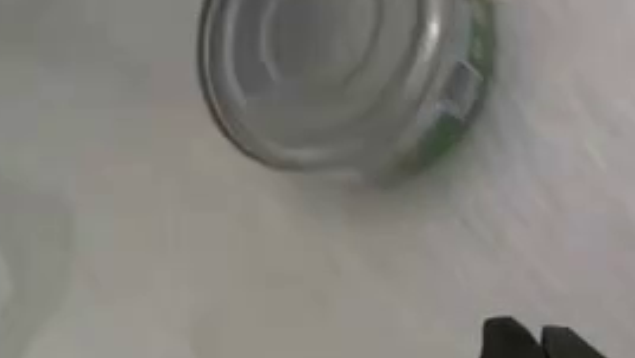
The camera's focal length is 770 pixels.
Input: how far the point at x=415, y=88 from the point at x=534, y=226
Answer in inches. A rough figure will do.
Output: about 2 inches
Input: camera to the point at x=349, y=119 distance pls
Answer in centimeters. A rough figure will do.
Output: about 21 centimeters
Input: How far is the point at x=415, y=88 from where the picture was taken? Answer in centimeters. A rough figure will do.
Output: about 21 centimeters
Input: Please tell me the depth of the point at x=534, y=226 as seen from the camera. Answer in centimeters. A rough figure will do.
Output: about 21 centimeters
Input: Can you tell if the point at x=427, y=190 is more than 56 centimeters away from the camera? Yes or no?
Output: no
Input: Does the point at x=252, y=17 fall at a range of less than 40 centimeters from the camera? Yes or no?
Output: yes
